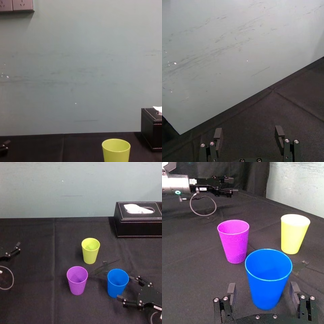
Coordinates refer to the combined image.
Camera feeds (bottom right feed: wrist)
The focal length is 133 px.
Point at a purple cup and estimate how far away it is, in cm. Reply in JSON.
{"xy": [234, 241], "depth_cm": 25.2}
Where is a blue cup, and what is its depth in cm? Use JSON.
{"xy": [268, 273], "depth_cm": 23.0}
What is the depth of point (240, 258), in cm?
29.2
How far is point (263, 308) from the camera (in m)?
0.21
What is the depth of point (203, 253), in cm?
32.3
